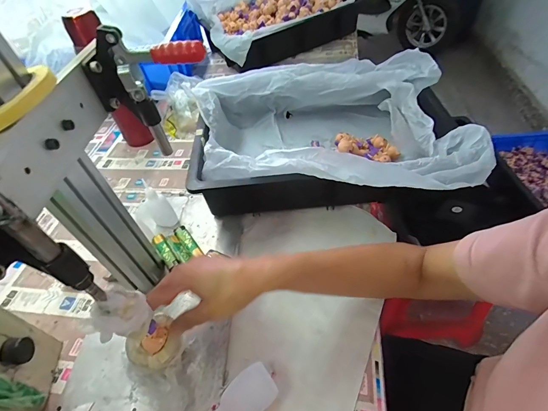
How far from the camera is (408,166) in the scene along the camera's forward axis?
46.9 cm

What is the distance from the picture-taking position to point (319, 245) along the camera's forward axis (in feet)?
1.69

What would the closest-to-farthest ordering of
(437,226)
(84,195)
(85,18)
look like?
(84,195)
(85,18)
(437,226)

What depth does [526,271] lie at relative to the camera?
0.854ft

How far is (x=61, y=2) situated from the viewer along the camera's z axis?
2.704 feet

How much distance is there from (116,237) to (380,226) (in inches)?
15.81

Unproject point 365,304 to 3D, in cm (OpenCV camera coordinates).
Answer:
(12.5, 13.4, 42.6)

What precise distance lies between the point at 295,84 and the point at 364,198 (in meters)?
0.27

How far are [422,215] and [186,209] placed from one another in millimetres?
524

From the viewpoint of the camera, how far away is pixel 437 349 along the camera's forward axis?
0.50 m

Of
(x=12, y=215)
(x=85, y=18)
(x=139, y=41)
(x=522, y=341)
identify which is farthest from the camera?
(x=139, y=41)

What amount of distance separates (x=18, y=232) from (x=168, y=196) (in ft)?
1.38

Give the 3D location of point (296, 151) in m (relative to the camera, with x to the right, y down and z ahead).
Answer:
(0.034, -0.081, 0.467)

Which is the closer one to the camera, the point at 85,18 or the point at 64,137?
the point at 64,137

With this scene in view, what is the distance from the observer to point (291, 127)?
26.50 inches

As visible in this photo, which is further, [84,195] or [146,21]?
[146,21]

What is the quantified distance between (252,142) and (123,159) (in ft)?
0.98

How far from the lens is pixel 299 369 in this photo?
38.4cm

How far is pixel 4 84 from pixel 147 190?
0.873 ft

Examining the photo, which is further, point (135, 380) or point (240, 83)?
point (240, 83)

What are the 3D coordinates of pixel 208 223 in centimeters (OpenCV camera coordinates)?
(-11.5, 3.2, 54.8)

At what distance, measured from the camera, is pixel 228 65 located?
0.91 m

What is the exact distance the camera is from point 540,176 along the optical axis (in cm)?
128.9
